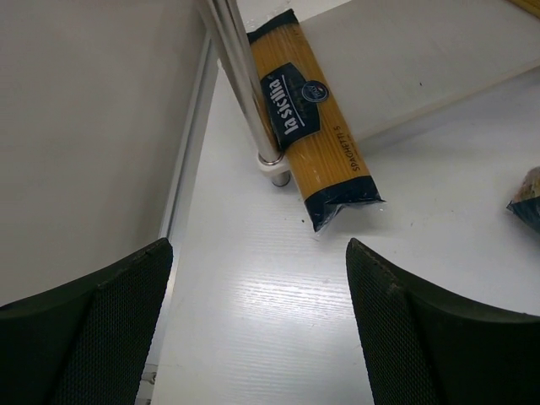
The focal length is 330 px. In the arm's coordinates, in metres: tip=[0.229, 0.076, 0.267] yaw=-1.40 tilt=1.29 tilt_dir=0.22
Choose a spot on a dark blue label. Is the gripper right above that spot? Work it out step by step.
Dark blue label: at (295, 118)
Spot straight below the gripper: (304, 305)
Offset right in the picture ≈ 0.006 m (as if seen from straight overhead; perspective puts the point's pixel left of the landing spot)
Offset up in the picture ≈ 0.187 m
Picture right, in the arm's axes = (cos(yaw), sin(yaw)) = (cos(-1.40), sin(-1.40)) = (0.170, -0.985)
Picture up, in the arm's axes = (-sin(yaw), cos(yaw)) = (0.985, 0.170)
Move = offset right × picture right + offset up × picture up = 0.006 × (0.170, -0.985) + 0.187 × (0.985, 0.170) = (0.185, 0.026) m
Target = tip + move = (0.229, 0.076) + (0.185, 0.026) = (0.414, 0.102) m
Length of the move = √(0.185² + 0.026²) = 0.187 m
Lined up (within 0.02 m)? 0.187 ≥ 0.02, so no
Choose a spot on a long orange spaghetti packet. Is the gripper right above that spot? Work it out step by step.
Long orange spaghetti packet: at (331, 173)
Spot straight below the gripper: (304, 305)
Offset right in the picture ≈ 0.040 m
Offset up in the picture ≈ 0.119 m
Picture right, in the arm's axes = (cos(yaw), sin(yaw)) = (cos(-1.40), sin(-1.40)) = (0.170, -0.985)
Picture up, in the arm's axes = (-sin(yaw), cos(yaw)) = (0.985, 0.170)
Move = offset right × picture right + offset up × picture up = 0.040 × (0.170, -0.985) + 0.119 × (0.985, 0.170) = (0.124, -0.019) m
Target = tip + move = (0.229, 0.076) + (0.124, -0.019) = (0.353, 0.057) m
Length of the move = √(0.124² + (-0.019)²) = 0.125 m
Lined up (within 0.02 m)? 0.125 ≥ 0.02, so no
